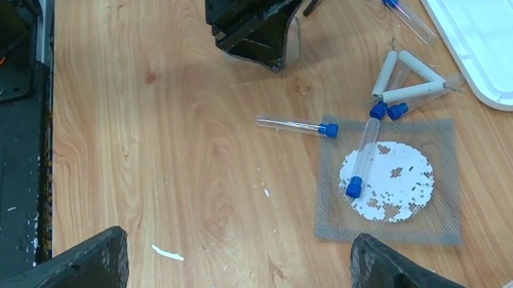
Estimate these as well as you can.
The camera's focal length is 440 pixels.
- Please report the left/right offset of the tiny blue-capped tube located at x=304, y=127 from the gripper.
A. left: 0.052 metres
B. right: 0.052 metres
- B
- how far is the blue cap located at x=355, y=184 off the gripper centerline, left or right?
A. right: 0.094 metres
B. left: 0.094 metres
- A
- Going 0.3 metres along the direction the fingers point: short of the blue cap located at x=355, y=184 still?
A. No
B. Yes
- A
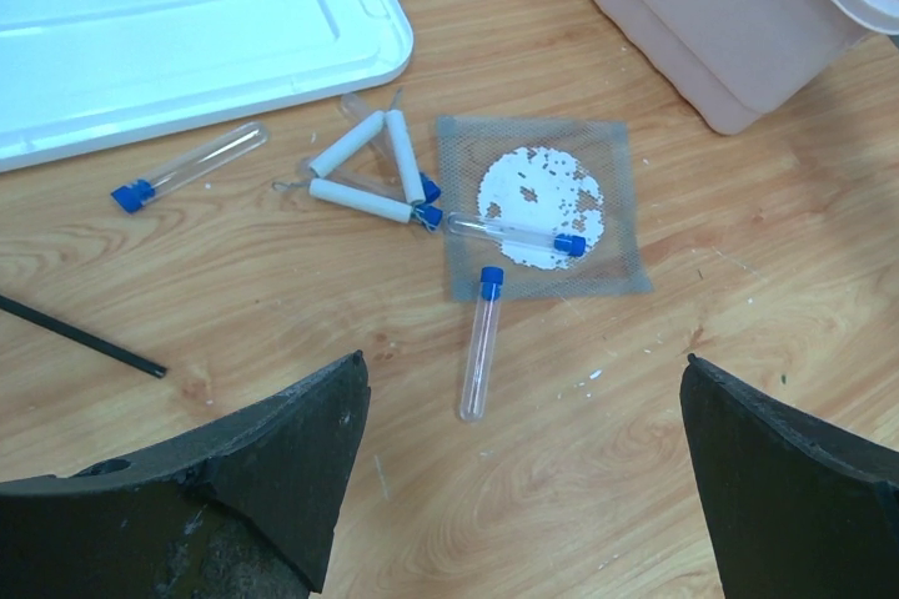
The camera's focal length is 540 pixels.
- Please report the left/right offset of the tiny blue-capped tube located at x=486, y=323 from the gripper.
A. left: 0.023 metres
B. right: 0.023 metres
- A
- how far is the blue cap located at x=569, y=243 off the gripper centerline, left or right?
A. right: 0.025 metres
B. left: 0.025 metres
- A
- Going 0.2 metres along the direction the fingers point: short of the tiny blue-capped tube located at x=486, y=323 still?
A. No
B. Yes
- A
